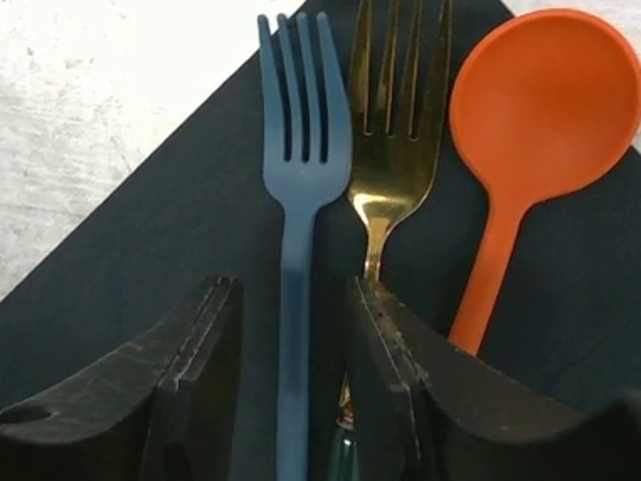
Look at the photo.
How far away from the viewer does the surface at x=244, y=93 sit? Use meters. 0.170m
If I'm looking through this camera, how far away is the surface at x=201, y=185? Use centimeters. 17.7cm
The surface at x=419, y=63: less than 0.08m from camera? no
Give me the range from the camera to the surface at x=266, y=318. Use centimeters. 18.0cm
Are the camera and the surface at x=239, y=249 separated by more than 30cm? no
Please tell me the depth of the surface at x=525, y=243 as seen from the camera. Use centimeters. 16.7cm
